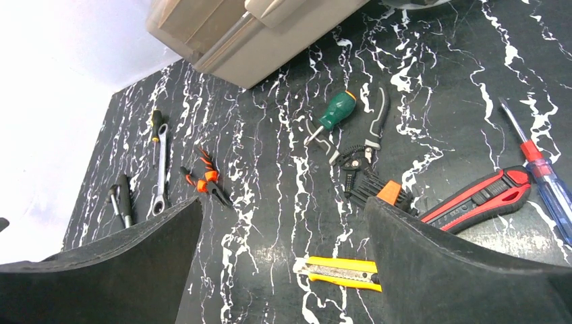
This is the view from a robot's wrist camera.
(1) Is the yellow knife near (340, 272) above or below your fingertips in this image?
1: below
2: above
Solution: 1
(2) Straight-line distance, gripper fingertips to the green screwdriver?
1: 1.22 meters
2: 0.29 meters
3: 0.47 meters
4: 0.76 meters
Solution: 2
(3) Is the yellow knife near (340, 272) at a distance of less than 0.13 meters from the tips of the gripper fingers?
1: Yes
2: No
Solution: 2
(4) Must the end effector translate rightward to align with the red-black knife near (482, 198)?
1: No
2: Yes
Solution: 2
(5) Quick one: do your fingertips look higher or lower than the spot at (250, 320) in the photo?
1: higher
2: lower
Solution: 1
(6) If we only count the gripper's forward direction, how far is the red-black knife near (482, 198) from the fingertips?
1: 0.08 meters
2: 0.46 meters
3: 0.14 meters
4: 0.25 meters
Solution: 1
